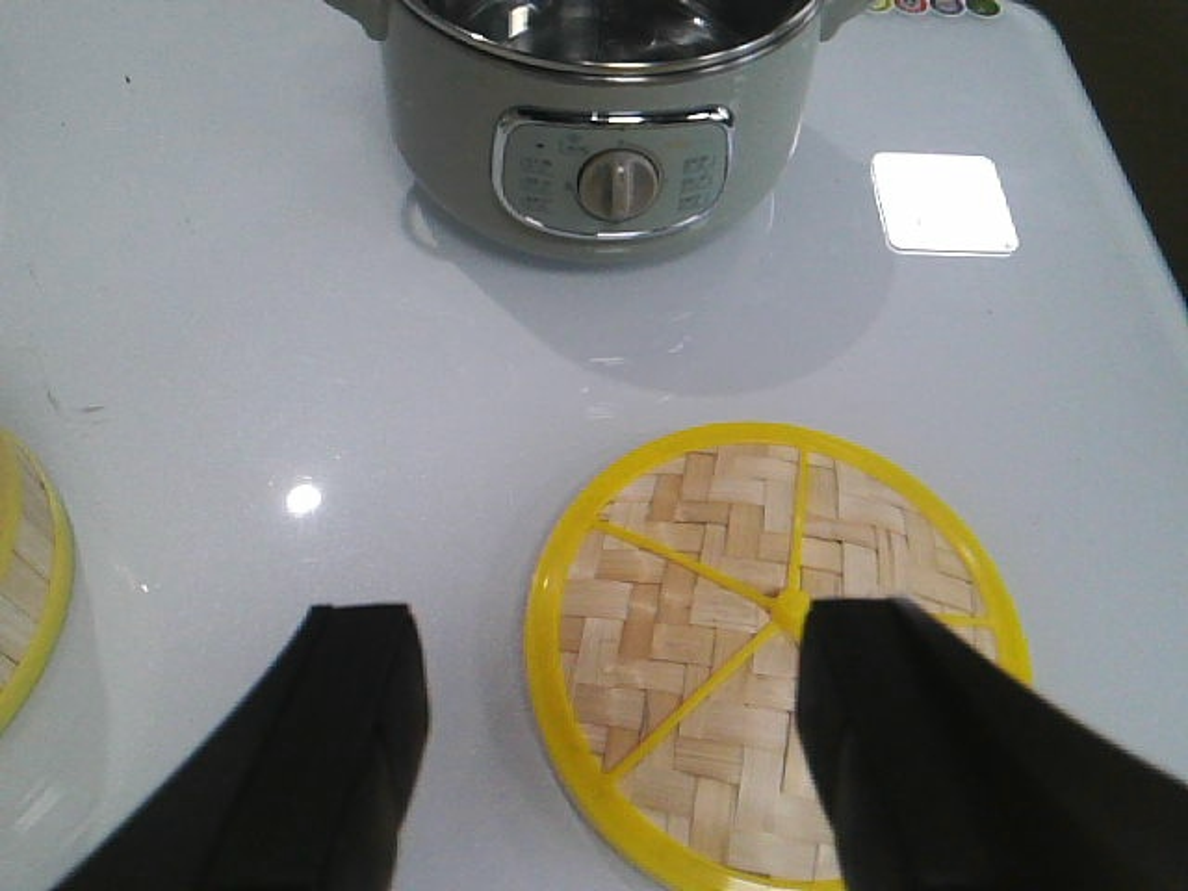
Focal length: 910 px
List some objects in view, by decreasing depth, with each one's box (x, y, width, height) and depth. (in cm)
gray electric cooking pot: [329, 0, 540, 260]; 43.6 cm
round woven bamboo placemat: [525, 423, 505, 468]; 39.5 cm

